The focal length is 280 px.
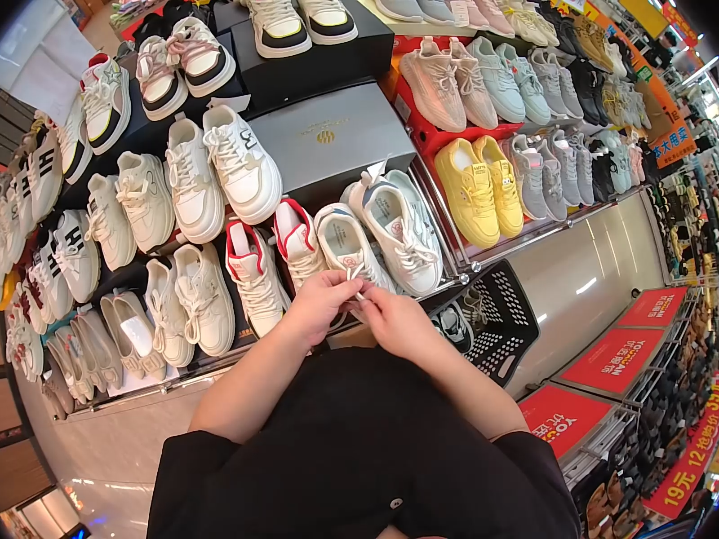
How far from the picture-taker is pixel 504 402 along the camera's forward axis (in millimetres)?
335

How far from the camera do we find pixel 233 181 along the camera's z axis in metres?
0.408

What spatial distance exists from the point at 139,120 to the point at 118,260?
300 millimetres

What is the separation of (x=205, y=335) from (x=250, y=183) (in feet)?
1.016

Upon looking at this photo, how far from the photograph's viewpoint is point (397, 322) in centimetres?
35.3

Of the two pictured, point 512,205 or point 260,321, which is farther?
point 512,205

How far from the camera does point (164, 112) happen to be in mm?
343

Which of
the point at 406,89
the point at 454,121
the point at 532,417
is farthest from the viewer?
the point at 532,417

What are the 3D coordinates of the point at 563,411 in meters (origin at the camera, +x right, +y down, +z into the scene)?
(1.012, 0.683, 0.946)

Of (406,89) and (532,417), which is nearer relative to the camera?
(406,89)

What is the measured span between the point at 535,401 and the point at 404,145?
1.490m

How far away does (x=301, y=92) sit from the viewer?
0.501 metres

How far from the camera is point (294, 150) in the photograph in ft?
1.661

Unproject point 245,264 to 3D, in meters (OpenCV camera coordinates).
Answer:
(-0.186, -0.009, 0.426)

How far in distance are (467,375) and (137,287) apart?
710 mm

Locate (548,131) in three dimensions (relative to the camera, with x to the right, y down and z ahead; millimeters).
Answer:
(591, -439, 633)

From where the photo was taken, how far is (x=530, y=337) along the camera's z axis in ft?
3.152

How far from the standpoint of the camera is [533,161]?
564mm

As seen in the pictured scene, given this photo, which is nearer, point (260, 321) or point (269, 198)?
point (269, 198)

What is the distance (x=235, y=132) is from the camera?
398 millimetres

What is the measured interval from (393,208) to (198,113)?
16.76 inches

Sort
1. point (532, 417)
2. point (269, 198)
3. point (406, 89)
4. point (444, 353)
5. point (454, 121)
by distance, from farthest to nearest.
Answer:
point (532, 417) > point (406, 89) > point (454, 121) > point (269, 198) > point (444, 353)

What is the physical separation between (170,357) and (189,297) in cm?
16.3
